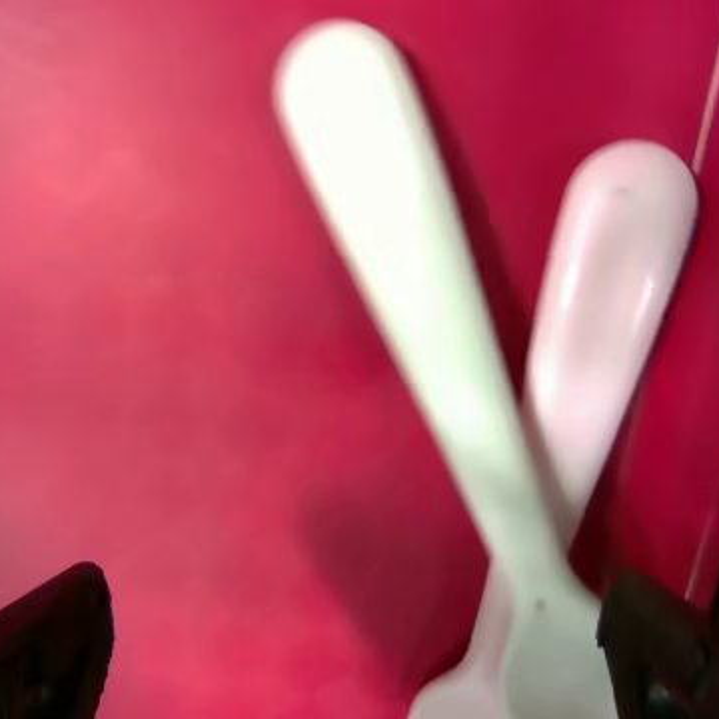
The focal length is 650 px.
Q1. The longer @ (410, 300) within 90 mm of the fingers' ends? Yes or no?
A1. yes

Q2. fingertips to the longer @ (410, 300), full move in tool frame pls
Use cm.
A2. In the gripper's frame, the offset from the fingertips to the longer @ (410, 300) is 1.0 cm to the right, 3.3 cm up and 3.5 cm forward.

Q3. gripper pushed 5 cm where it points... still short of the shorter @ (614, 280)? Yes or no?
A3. no

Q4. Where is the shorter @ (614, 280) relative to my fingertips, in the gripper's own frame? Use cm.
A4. In the gripper's frame, the offset from the fingertips to the shorter @ (614, 280) is 4.5 cm to the right, 3.6 cm up and 3.6 cm forward.

